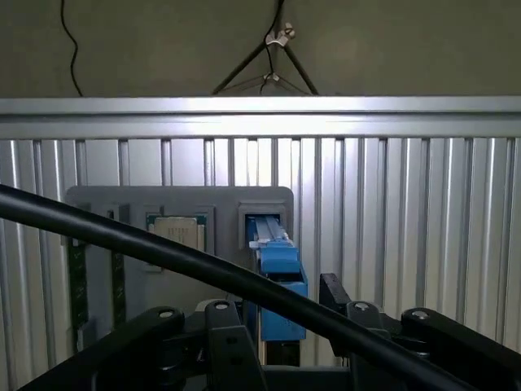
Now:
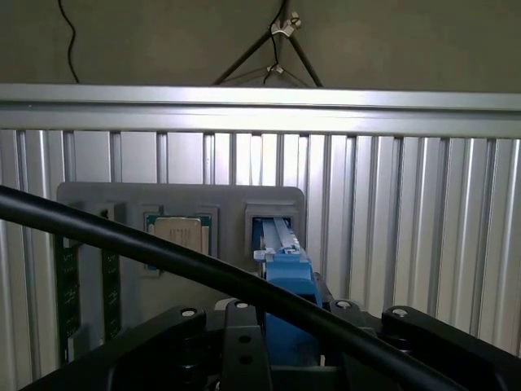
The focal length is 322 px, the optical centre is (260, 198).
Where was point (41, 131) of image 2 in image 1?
[55, 141]
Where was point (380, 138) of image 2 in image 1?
[366, 139]
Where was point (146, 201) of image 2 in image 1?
[153, 202]
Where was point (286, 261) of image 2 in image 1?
[277, 247]
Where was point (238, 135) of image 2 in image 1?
[235, 140]
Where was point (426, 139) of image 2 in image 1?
[409, 140]
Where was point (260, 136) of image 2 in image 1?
[256, 141]
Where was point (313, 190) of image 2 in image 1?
[307, 189]
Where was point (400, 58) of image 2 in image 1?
[393, 63]
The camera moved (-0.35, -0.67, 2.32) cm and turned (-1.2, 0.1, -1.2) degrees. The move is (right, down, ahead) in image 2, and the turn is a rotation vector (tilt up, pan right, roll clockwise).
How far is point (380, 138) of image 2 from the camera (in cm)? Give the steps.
Same point in image 1: (366, 139)
Lens distortion: small
With the camera's turn undone = (366, 139) rotated by (1.2, -0.1, 1.2) degrees = (367, 134)
Parallax in x = 367 - 380 = -13 px
Pixels from centre = 367 - 260 = 107 px
Depth = (focal length · move right - pixels from centre · move ahead) / parallax = (322 · (-0.35) - 107 · 2.32) / (-13) = (-112.7 - 248.24) / (-13) = -360.94 / (-13) = 27.8 cm
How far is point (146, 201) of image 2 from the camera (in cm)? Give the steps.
Same point in image 1: (153, 202)
Lens distortion: small
With the camera's turn undone = (153, 202) rotated by (1.2, -0.1, 1.2) degrees = (152, 193)
Parallax in y = 193 - 201 = -8 px, too small to triangulate
Estimated depth ≈ 26.4 cm
